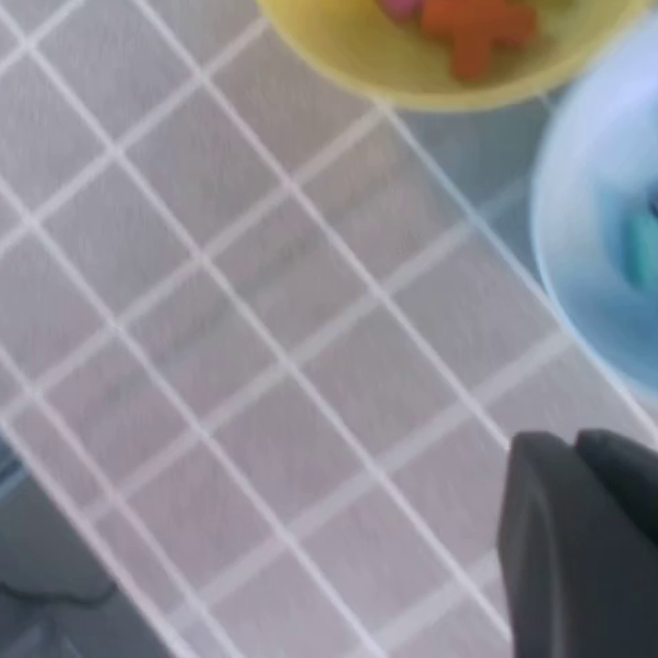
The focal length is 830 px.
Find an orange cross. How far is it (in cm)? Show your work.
Location: (477, 21)
Endpoints: (439, 37), (532, 37)
Span in pixels = 532 - 439 = 93 px
True span: about 2.8 cm
Distance from the camera = focal length * true span / span in pixels = 830 * 2.8 / 93 = 25.0 cm
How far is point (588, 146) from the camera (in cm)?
26.2
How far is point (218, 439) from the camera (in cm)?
29.6
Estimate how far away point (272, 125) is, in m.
0.289
